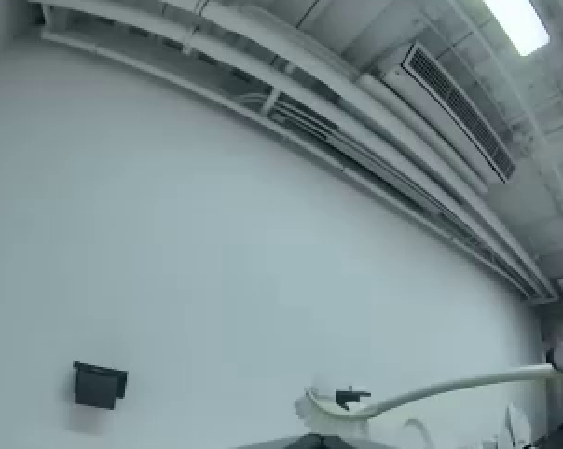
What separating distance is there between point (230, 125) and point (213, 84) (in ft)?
1.045

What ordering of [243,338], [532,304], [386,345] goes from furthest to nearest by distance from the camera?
[532,304] → [386,345] → [243,338]

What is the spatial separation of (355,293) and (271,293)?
541mm

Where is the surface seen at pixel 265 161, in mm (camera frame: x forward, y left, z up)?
(1625, 89, 356)

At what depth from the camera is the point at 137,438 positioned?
0.742 m

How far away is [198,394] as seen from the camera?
0.916m

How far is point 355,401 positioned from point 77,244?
1375mm

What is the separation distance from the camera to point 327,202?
5.691ft

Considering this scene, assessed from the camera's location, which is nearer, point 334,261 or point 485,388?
point 334,261

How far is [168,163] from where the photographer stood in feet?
4.313

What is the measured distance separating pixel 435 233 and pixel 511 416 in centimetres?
207.8

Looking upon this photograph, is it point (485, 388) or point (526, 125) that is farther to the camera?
point (485, 388)

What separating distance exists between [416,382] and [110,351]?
1.716m

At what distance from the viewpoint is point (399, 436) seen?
1.003m

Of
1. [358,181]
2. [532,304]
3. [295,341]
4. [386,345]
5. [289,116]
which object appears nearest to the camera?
[295,341]

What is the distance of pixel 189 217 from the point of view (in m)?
1.245

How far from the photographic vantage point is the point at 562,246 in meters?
2.478

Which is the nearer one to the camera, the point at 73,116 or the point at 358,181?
the point at 73,116

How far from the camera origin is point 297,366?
115.8cm

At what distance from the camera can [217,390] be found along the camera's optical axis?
3.132 feet

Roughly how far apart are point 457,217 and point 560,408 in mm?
4339

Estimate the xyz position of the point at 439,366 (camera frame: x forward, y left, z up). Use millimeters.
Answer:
(1659, -1145, -979)

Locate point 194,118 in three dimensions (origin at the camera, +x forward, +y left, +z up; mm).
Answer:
(1512, 455, 572)
